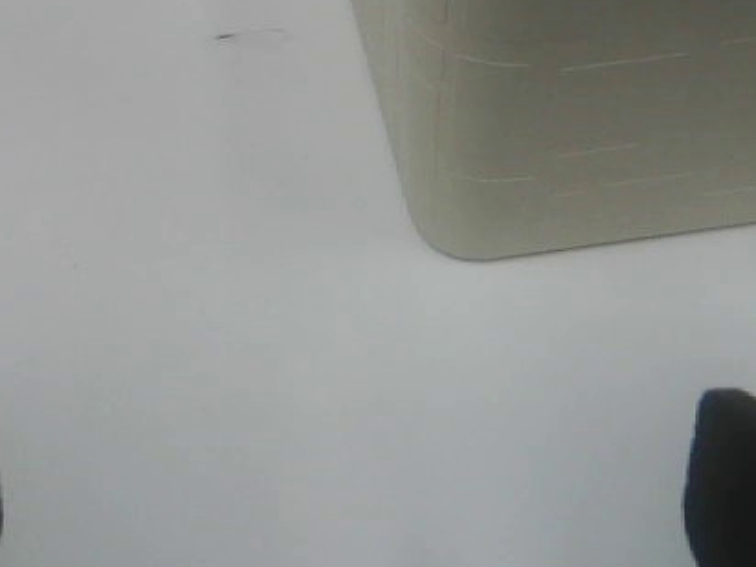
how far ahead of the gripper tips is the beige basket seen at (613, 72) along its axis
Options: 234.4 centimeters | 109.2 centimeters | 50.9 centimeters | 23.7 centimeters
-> 23.7 centimeters
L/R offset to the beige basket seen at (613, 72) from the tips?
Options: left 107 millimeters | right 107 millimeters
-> right 107 millimeters
